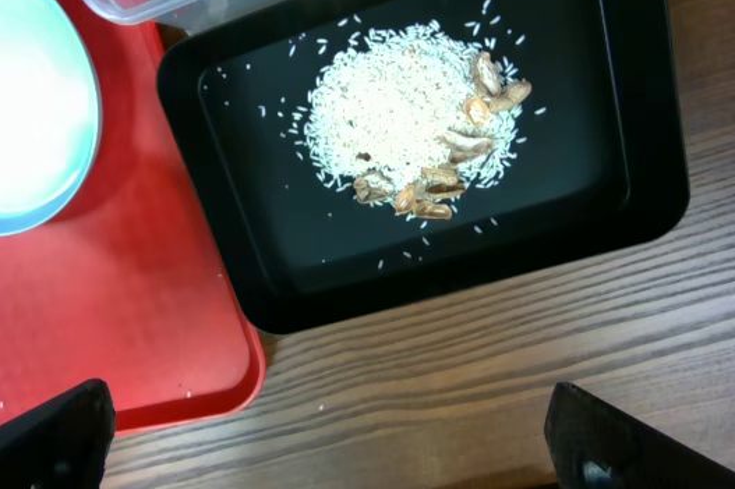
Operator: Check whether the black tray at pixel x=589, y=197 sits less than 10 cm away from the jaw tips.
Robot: No
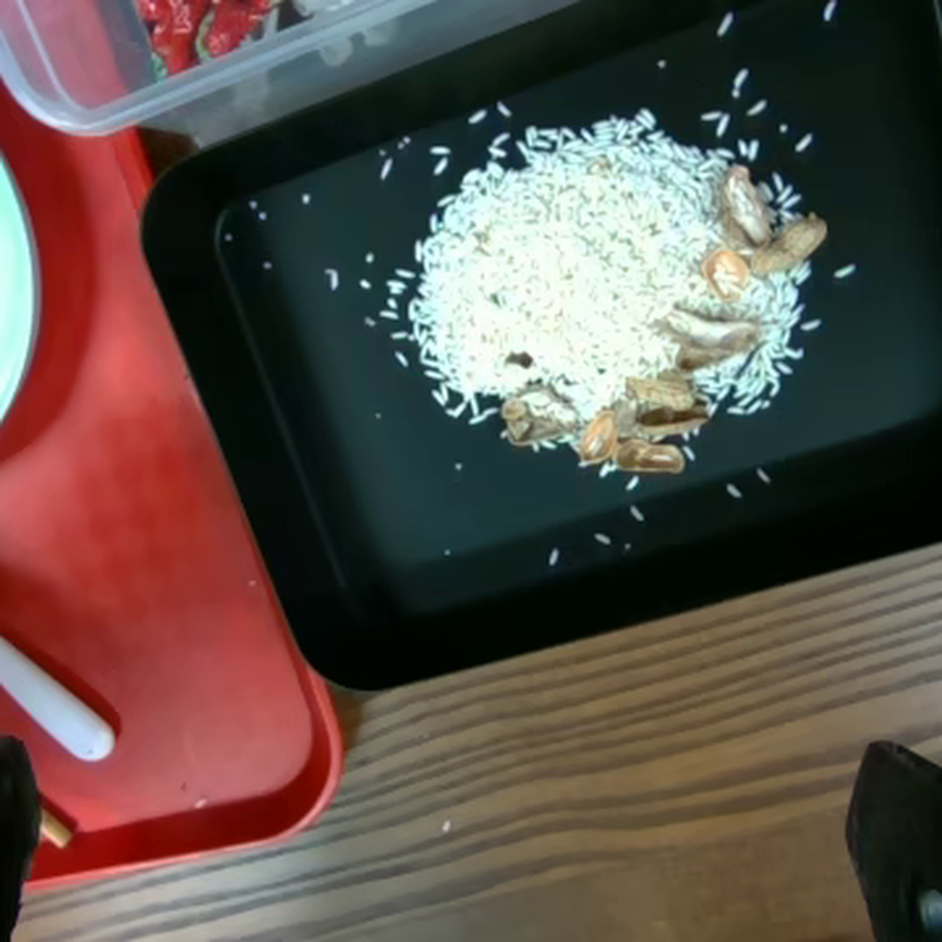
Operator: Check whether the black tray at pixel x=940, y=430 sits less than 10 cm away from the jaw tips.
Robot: No
